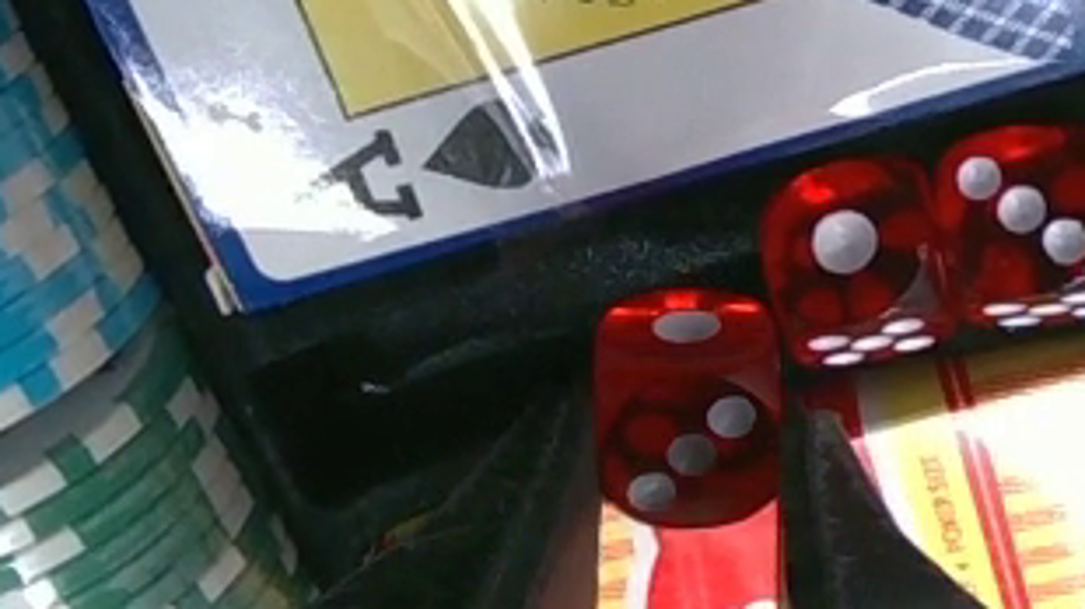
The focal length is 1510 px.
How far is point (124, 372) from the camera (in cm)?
14.5
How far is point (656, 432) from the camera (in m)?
0.140
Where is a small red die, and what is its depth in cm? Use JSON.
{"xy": [687, 379], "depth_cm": 13.9}
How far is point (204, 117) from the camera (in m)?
0.142
